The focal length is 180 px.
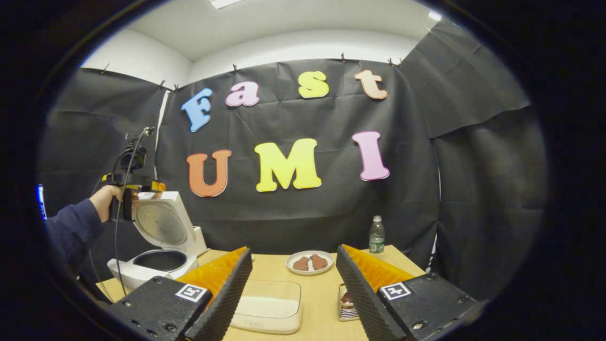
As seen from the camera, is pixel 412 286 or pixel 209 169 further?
pixel 209 169

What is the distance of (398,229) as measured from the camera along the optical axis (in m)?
0.82

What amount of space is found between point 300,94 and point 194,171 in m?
0.83

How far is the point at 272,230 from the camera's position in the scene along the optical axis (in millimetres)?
848

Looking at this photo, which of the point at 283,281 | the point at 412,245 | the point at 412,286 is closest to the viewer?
the point at 412,286

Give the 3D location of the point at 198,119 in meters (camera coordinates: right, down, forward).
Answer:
(-0.679, -0.398, 0.936)

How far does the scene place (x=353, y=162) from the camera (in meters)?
0.88

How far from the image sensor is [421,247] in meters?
0.80

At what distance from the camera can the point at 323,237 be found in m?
0.84

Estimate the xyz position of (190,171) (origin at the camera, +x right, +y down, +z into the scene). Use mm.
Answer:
(-684, -6, 887)

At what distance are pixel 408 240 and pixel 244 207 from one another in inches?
39.02

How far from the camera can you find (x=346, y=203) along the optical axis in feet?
2.79

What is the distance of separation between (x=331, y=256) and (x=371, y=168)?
0.54 metres

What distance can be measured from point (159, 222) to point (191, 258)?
0.18 metres

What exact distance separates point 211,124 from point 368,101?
3.229 feet

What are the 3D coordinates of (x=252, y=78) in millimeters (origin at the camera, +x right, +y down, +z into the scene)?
(-327, -725, 985)

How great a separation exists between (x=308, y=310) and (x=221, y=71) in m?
1.60

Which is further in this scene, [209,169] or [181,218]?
[209,169]

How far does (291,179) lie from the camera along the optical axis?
2.967ft

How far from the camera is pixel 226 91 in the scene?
969 millimetres

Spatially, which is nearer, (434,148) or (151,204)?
(151,204)

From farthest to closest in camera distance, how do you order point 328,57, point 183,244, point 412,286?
point 328,57, point 183,244, point 412,286

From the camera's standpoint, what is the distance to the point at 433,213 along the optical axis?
2.623 ft
